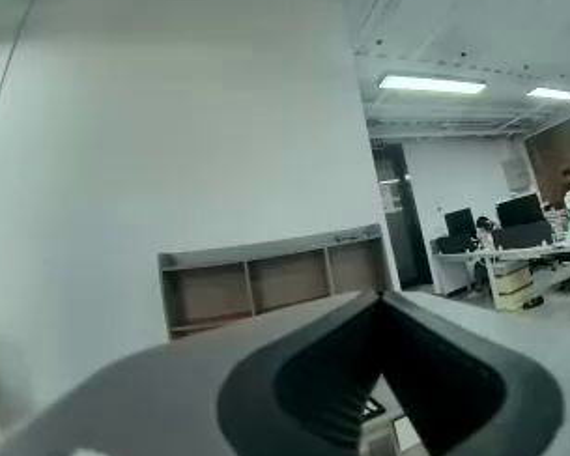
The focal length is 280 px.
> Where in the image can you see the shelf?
<270, 283>
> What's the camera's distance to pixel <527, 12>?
1.30 m
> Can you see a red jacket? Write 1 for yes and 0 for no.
0
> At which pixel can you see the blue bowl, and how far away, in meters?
No blue bowl in view
